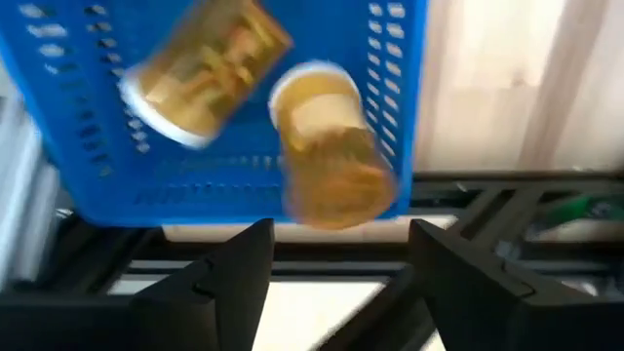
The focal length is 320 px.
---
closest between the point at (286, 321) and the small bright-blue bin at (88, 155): the small bright-blue bin at (88, 155)
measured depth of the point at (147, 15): 16 centimetres
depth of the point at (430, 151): 19 centimetres
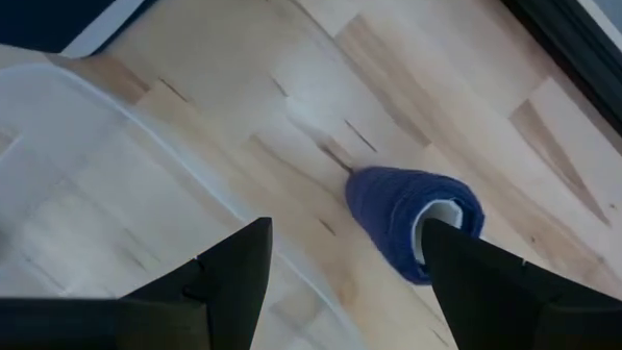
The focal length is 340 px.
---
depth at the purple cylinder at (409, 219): 11 centimetres
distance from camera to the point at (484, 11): 21 centimetres
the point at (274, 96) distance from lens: 21 centimetres
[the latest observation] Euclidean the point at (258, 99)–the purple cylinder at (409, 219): 13 centimetres
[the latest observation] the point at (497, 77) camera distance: 21 centimetres
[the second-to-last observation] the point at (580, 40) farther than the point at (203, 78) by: 3 centimetres
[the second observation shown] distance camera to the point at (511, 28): 21 centimetres
